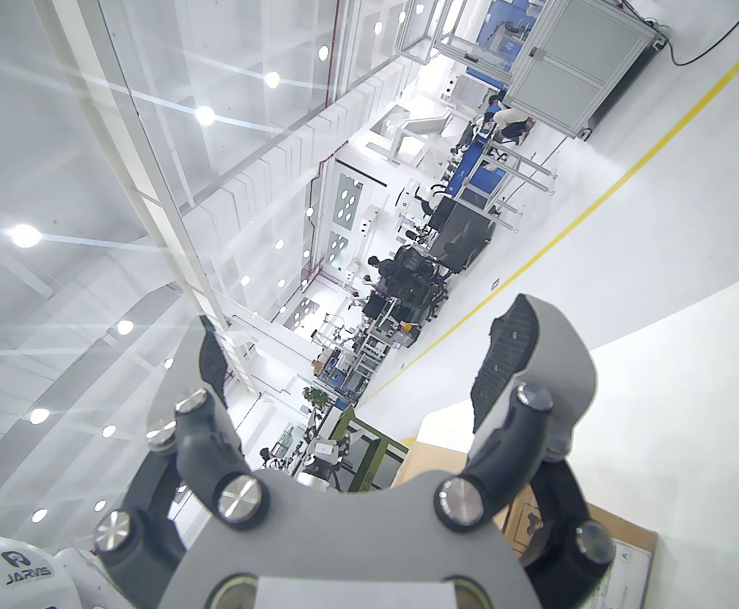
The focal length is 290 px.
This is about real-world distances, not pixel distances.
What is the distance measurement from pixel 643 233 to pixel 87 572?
234.7 cm

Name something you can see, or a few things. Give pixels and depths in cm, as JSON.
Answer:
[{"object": "box", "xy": [622, 553], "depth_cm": 24.3}]

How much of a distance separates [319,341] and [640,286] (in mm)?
5084

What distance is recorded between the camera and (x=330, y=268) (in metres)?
5.670

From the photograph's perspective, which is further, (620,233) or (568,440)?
(620,233)

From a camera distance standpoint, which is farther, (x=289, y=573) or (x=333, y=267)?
(x=333, y=267)

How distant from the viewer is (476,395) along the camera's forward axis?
9.7 centimetres

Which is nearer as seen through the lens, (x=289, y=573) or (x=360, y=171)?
(x=289, y=573)

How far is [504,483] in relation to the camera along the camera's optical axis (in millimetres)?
61

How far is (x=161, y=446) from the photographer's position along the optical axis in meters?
0.072

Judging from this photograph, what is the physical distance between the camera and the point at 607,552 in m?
0.057

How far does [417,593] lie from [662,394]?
0.436 meters

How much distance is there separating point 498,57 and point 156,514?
13.535ft

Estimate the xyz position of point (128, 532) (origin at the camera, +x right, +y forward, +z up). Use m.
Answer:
(-0.051, 0.056, -0.049)

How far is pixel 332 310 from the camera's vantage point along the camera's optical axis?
18.752 ft

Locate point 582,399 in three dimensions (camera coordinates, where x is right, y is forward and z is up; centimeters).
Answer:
(5.7, 7.7, -2.6)

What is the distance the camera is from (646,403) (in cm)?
33.2

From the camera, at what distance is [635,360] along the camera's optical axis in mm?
381
